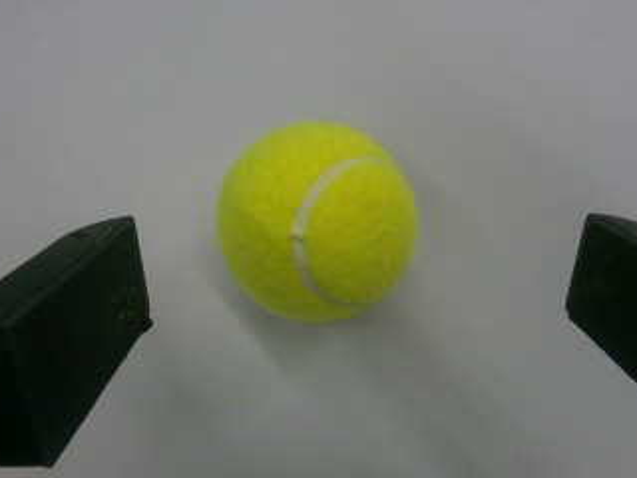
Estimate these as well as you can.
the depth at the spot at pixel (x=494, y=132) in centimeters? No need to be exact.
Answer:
around 20 cm
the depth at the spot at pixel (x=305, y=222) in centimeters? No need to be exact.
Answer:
around 12 cm
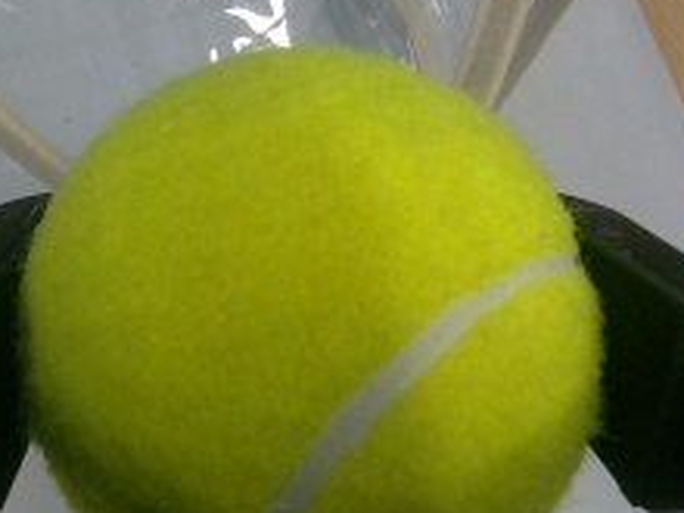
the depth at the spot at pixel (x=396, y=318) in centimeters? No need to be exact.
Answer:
around 7 cm
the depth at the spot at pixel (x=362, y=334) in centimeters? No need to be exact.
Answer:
around 6 cm
